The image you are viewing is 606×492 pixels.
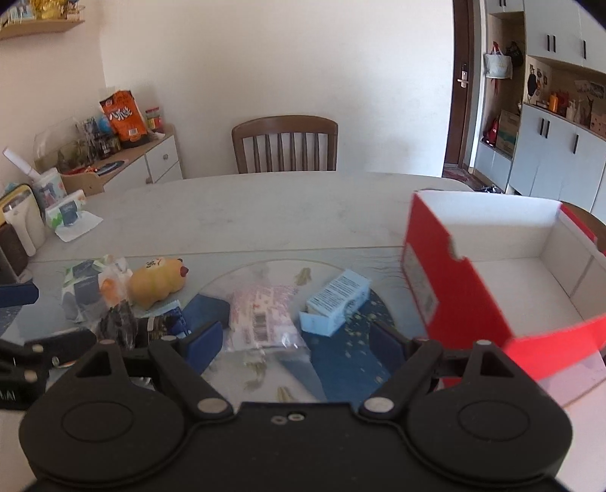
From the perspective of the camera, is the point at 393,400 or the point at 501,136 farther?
the point at 501,136

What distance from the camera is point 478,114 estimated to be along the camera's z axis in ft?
7.279

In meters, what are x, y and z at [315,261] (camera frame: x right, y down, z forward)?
(0.025, 0.003, 0.380)

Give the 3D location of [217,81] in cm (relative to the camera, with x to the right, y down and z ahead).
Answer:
(-34.7, -77.2, 101.1)

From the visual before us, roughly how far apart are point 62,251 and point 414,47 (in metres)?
1.426

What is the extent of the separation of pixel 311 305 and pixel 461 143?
328.5 centimetres

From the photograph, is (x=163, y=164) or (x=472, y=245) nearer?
(x=472, y=245)

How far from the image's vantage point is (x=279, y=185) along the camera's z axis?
0.585 metres

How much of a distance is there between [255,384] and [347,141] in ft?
3.900

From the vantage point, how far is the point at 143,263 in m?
0.395

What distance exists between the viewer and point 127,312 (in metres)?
0.219

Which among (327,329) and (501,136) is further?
(501,136)

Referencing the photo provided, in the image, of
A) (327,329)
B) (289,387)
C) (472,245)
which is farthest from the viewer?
(472,245)

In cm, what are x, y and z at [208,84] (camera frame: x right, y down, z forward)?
(-38.6, -76.3, 101.8)

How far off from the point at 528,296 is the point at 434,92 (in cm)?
113.2

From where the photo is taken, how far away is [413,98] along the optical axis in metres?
1.049

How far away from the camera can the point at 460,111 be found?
239.8 cm

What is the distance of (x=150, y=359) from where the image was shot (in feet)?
0.258

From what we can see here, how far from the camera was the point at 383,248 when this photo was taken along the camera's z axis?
1.305ft

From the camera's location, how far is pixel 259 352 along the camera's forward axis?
9.70 inches

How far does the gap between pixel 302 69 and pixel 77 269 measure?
3.665ft

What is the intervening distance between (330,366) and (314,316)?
52 mm

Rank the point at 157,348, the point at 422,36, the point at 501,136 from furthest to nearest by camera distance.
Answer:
the point at 501,136 → the point at 422,36 → the point at 157,348
